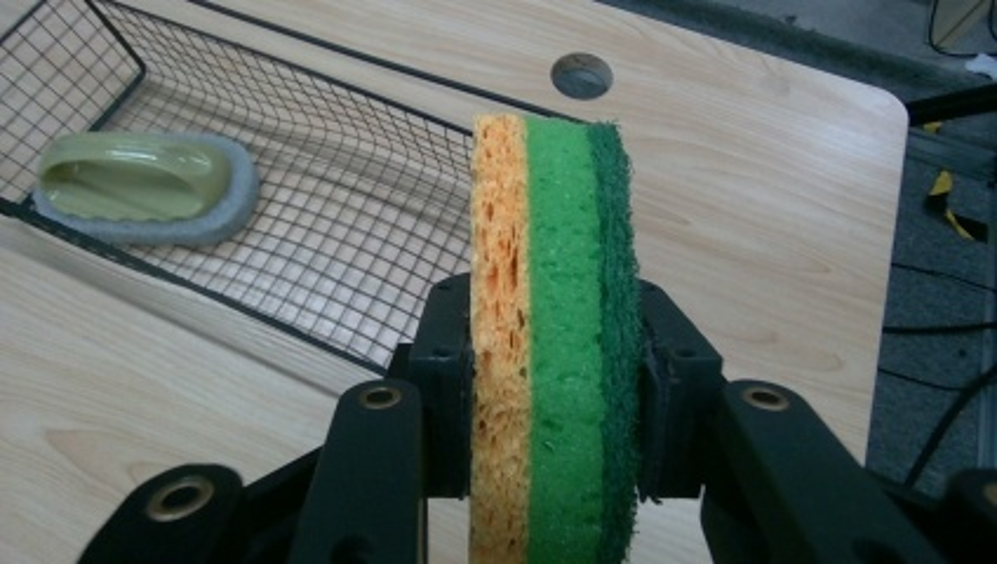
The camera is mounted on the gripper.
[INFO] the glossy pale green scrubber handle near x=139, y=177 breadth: 5 cm
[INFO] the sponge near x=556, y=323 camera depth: 8 cm
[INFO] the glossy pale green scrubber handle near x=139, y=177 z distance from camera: 32 cm
